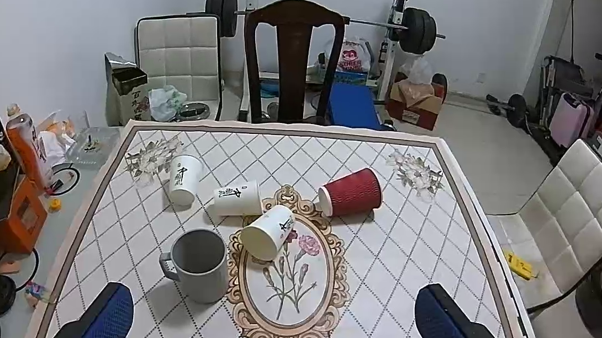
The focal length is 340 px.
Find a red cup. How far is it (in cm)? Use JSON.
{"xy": [357, 193], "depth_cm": 64.5}
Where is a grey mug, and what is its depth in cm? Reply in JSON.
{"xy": [197, 256], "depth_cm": 52.7}
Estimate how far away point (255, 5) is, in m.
2.00
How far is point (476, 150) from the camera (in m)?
2.16
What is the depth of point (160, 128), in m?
0.89
